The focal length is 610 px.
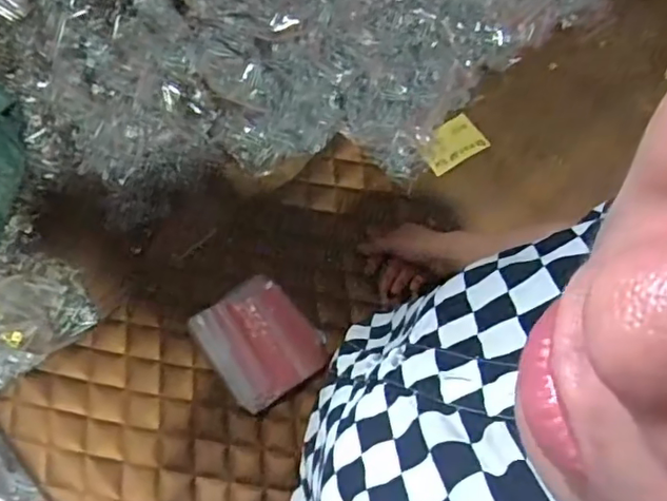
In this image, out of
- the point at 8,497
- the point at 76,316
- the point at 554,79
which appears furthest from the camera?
the point at 554,79

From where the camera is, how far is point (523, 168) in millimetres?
889

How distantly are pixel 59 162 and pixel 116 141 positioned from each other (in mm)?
80

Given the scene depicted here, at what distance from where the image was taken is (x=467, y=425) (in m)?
0.302

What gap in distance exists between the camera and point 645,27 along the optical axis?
1022 millimetres

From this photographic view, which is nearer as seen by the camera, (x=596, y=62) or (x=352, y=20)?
(x=352, y=20)

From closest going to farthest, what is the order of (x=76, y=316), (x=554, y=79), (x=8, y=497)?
1. (x=8, y=497)
2. (x=76, y=316)
3. (x=554, y=79)

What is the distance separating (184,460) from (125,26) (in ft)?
1.905

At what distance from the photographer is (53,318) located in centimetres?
76.3

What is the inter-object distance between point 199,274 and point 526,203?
468mm

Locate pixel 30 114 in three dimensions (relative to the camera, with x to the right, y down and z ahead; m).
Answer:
(-0.413, -0.185, 0.825)

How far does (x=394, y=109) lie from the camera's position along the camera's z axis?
876 mm

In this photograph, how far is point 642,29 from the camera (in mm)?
1017

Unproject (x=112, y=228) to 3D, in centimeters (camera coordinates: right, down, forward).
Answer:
(-29.7, -3.0, 81.5)

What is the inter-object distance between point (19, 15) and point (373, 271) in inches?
23.18

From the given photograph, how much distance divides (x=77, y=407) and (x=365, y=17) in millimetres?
641

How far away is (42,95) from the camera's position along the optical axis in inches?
33.01

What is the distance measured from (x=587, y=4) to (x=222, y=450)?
2.986 ft

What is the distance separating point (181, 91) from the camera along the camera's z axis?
0.836 metres

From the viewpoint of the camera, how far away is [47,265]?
78.9 cm

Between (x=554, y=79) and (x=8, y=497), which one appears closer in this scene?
(x=8, y=497)

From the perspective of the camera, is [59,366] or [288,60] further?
[288,60]

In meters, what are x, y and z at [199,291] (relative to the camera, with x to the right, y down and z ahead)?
(-0.178, 0.055, 0.805)
